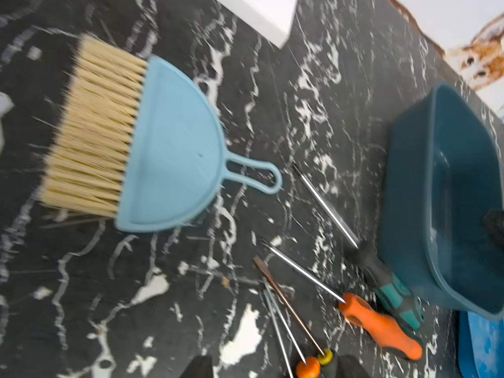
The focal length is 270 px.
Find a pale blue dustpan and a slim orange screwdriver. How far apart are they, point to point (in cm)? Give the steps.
Pale blue dustpan: pixel (177, 170), depth ≈ 19.3 cm
Slim orange screwdriver: pixel (308, 369), depth ≈ 21.0 cm
Gap across the image ≈ 17.2 cm
Depth gap = 21.0 - 19.3 = 1.7 cm
Straight-line distance = √(gap across the image² + depth gap²) = √(17.2² + 1.7²) = 17.3 cm
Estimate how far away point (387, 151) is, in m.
0.35
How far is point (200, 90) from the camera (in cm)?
22.1
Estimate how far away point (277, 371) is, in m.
0.21
